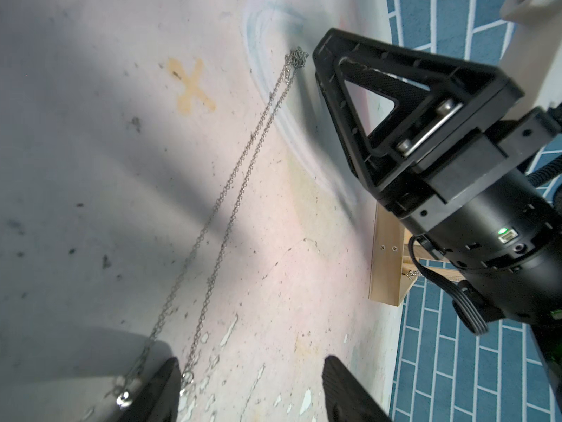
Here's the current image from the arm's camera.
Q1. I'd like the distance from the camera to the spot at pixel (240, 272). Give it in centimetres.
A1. 12.0 centimetres

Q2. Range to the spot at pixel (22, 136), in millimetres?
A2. 51 millimetres

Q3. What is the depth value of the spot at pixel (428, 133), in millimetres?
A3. 130 millimetres

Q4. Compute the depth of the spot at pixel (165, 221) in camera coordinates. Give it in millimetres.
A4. 83 millimetres

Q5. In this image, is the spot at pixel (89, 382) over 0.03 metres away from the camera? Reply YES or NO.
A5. YES

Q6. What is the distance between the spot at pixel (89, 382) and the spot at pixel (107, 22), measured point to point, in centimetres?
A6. 10.0 centimetres

